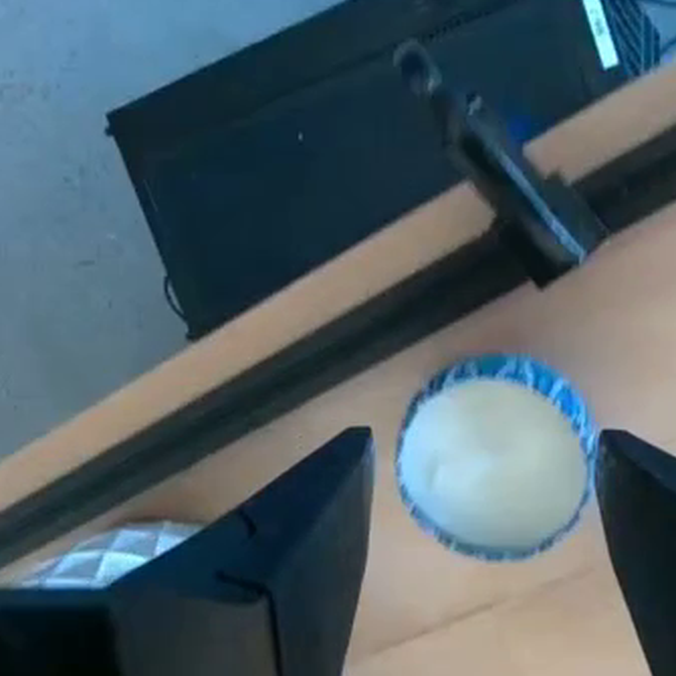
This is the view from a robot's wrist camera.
How distant is the holder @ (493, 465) from the gripper fingertips? Answer in a sentence. The gap from the gripper tips to the holder is around 92 millimetres.
